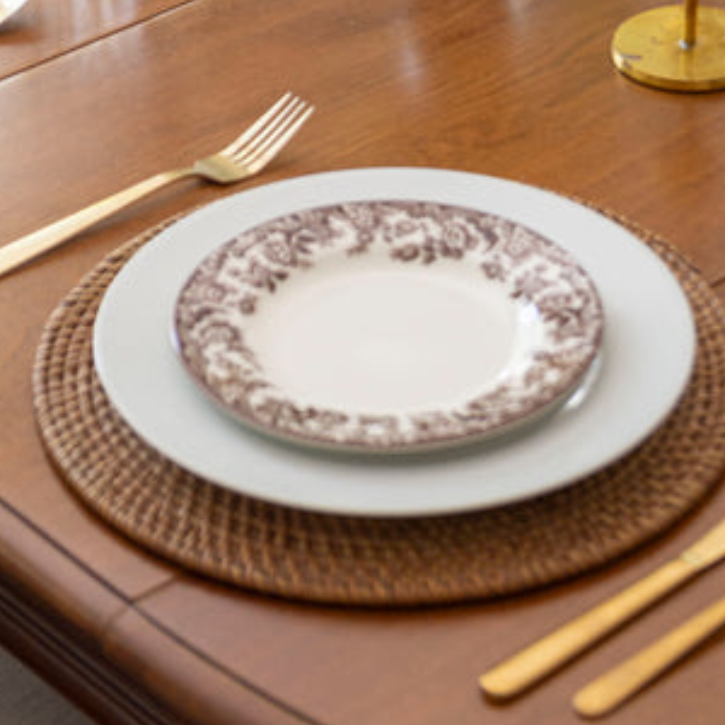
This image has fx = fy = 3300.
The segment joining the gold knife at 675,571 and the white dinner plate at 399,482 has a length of 0.4 ft.
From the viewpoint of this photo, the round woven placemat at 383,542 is 4.8 ft away.
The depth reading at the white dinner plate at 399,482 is 4.8 ft.
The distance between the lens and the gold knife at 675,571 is 4.7 ft.
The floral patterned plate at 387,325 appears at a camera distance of 5.2 ft.
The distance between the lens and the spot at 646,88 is 5.8 ft.
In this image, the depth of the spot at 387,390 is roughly 5.0 ft.
